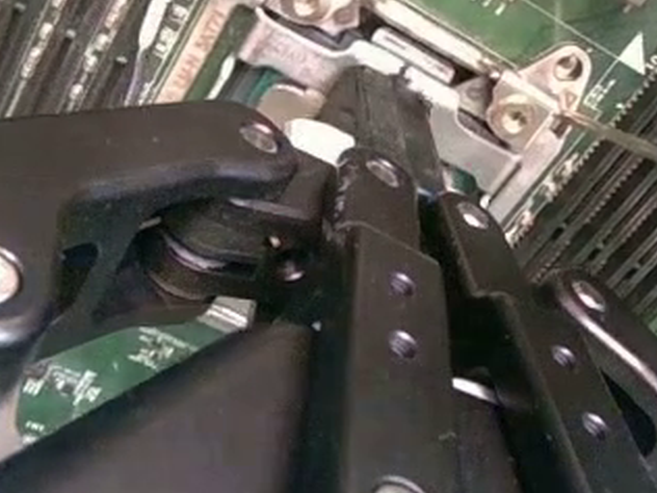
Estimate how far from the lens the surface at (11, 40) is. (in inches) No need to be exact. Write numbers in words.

six inches

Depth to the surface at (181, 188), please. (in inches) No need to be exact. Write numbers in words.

four inches

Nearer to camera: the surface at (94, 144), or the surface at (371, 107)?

the surface at (94, 144)

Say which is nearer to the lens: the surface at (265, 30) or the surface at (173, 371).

the surface at (173, 371)

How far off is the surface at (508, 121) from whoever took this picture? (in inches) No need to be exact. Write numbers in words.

six inches

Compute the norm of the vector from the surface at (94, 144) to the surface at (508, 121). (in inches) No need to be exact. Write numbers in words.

four inches

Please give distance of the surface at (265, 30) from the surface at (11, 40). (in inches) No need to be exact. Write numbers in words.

two inches

